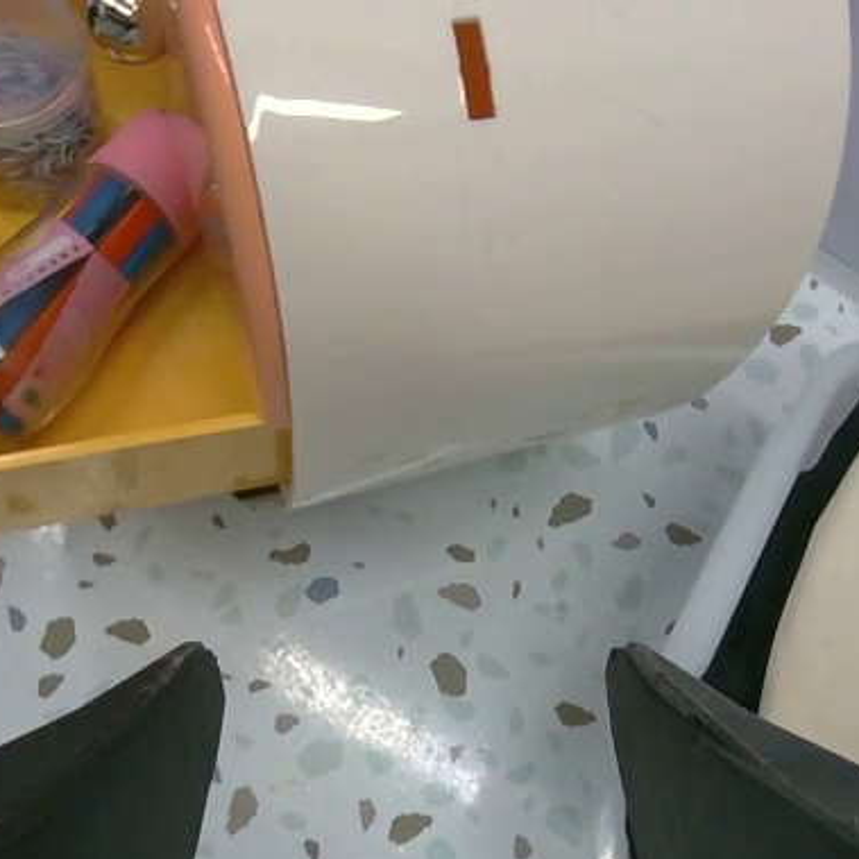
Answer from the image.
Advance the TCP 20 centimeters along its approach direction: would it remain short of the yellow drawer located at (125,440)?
No
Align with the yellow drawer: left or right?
Left
